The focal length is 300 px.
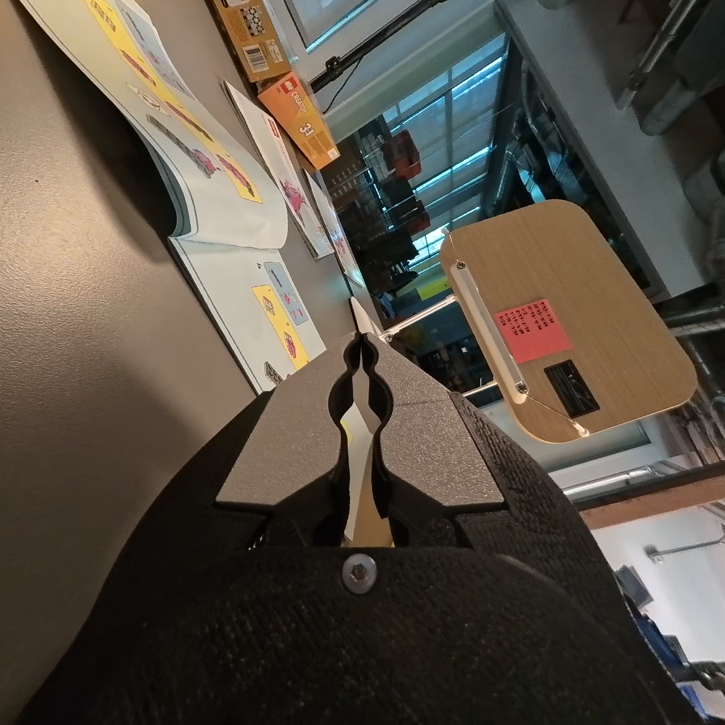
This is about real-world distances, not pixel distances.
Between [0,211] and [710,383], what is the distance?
4.04 metres

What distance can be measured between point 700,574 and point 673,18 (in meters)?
5.43

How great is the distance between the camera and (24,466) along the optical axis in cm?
7.4

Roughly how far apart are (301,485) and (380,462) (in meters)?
0.02

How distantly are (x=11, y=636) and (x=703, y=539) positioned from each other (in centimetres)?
588.8

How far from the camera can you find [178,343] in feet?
0.43

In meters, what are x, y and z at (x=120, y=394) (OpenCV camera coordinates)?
(-0.081, 0.011, 0.102)

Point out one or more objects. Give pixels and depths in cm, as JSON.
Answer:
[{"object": "grey table", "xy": [78, 313], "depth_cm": 9.9}, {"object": "orange box", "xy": [302, 121], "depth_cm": 50.4}, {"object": "wooden board", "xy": [612, 274], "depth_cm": 43.2}, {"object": "red sticky note", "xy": [533, 329], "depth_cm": 41.9}, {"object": "open instruction booklet", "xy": [243, 282], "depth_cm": 19.7}]

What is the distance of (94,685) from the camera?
40 mm

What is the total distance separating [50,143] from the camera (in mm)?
114

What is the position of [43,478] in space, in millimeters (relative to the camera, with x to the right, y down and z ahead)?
(-80, 29, 76)

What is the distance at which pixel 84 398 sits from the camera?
0.301 feet

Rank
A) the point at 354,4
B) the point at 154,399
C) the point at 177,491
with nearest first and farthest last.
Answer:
the point at 177,491
the point at 154,399
the point at 354,4

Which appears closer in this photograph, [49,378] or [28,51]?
[49,378]

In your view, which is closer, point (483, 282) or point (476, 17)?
point (483, 282)

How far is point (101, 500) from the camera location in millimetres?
86

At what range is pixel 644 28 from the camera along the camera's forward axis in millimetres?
2326

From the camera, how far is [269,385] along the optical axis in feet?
0.59
